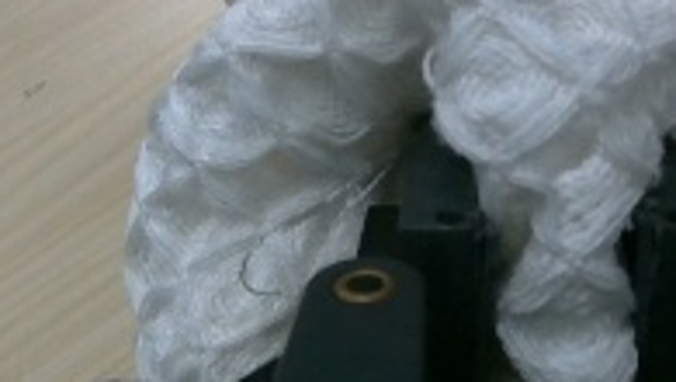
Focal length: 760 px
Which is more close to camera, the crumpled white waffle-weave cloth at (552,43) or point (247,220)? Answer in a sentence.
From the camera's viewpoint, the closer of the crumpled white waffle-weave cloth at (552,43) and point (247,220) is the crumpled white waffle-weave cloth at (552,43).
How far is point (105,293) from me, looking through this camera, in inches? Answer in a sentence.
Point (105,293) appears at a camera distance of 9.9 in.
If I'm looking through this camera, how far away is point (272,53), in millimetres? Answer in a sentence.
The range from the camera to point (272,53) is 94 mm.
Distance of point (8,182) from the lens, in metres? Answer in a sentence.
Looking through the camera, point (8,182) is about 0.285 m away.
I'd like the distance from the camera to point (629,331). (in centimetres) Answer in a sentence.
The range from the camera to point (629,331) is 8.0 cm.
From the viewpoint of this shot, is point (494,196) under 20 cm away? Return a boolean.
True
